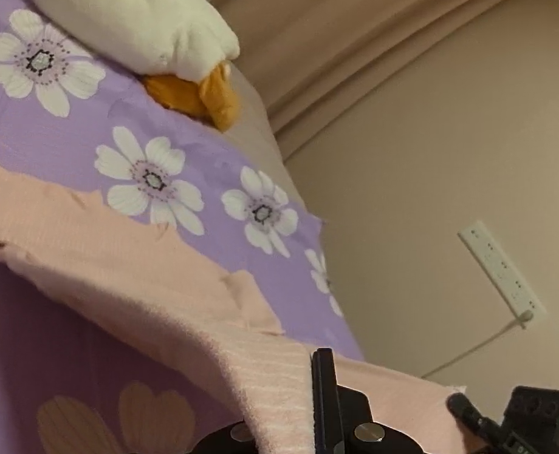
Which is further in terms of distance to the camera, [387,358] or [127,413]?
[387,358]

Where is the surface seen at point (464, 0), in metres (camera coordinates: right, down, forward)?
(0.854, -1.132, 1.412)

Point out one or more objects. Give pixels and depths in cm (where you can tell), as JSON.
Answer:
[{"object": "pink ribbed knit garment", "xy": [144, 265]}, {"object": "white plush duck", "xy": [120, 5], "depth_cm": 51.2}]

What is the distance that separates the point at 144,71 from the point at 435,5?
149.0cm

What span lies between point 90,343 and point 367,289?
115.5cm

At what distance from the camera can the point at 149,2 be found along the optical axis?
0.540 metres

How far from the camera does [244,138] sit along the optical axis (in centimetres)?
107.3

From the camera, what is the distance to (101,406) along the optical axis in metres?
0.268

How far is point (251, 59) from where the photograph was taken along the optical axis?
147.5cm

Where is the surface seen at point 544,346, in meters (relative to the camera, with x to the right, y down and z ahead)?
(0.799, 0.348, 0.884)

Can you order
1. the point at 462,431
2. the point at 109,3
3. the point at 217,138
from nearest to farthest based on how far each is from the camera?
the point at 462,431
the point at 109,3
the point at 217,138

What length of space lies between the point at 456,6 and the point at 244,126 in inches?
49.01

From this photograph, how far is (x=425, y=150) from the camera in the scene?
4.726 feet

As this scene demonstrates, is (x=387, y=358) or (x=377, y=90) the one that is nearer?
(x=387, y=358)

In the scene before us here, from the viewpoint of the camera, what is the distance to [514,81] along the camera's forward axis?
4.284 ft

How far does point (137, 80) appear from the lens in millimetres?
655

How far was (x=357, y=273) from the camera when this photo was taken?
1.393m

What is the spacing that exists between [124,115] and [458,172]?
3.899 ft
